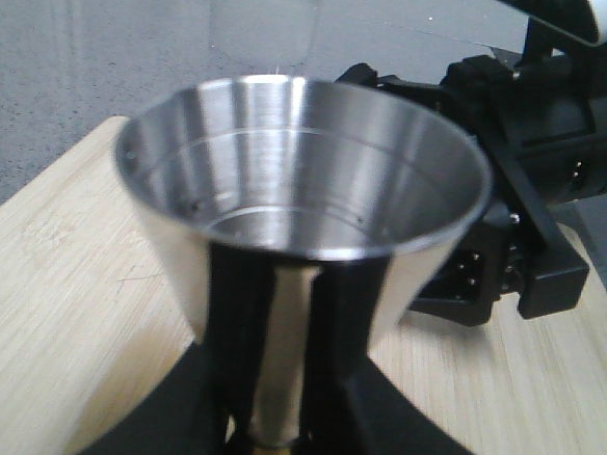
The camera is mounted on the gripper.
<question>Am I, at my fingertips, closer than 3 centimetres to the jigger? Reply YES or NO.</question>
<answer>NO</answer>
